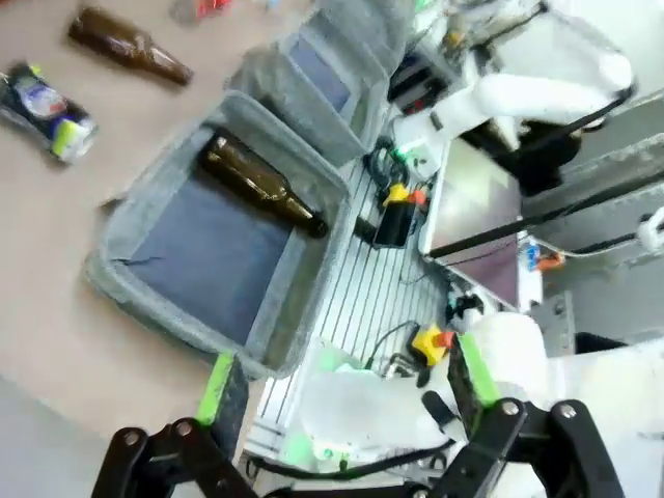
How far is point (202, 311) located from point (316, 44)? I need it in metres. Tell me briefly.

Around 0.562 m, point to point.

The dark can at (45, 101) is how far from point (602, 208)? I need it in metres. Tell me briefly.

Somewhere around 3.726 m.

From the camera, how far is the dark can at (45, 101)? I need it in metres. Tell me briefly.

Estimated at 0.276 m.

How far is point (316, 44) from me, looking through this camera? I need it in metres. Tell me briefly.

That's 0.667 m.

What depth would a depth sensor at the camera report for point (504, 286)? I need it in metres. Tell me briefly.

Roughly 1.101 m from the viewpoint.

